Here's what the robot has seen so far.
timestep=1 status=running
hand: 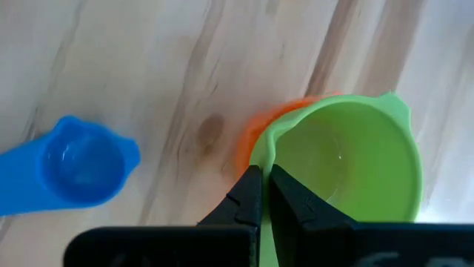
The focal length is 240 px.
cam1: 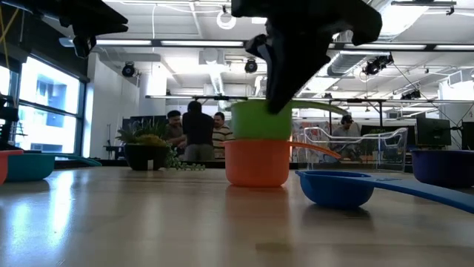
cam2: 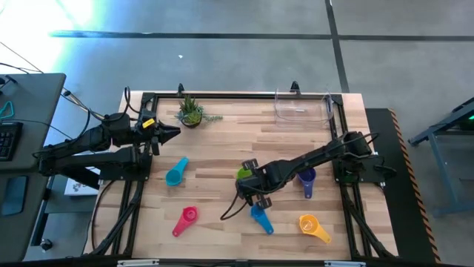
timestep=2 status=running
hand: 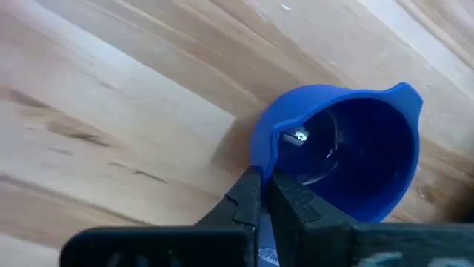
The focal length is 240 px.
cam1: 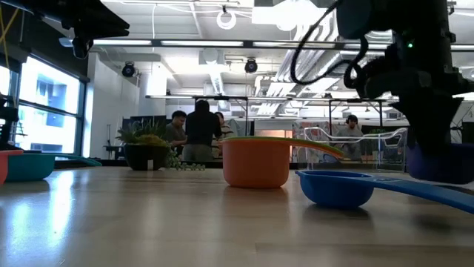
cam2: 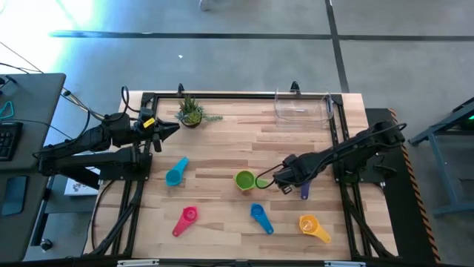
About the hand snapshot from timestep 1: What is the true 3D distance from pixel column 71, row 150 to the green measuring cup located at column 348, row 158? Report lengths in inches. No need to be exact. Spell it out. Seven inches.
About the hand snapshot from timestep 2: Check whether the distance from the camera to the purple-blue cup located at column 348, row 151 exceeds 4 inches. Yep.
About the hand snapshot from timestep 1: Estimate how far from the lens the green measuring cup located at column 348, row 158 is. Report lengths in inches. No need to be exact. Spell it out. Six inches.
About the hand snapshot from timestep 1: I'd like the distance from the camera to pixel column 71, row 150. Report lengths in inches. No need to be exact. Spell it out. Six inches.
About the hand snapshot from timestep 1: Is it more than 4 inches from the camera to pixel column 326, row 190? Yep.
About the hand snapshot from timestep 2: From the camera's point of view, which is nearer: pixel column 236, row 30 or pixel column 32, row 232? Pixel column 236, row 30.
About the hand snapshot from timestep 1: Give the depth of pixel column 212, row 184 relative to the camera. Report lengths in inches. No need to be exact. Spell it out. Eight inches.
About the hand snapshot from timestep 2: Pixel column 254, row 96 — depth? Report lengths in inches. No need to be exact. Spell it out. Five inches.
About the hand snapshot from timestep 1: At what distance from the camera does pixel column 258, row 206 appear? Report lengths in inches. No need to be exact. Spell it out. Three inches.
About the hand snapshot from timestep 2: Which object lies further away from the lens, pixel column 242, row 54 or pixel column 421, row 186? Pixel column 421, row 186.
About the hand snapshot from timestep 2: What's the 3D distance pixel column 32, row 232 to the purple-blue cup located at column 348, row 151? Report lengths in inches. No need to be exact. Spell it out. Eight inches.
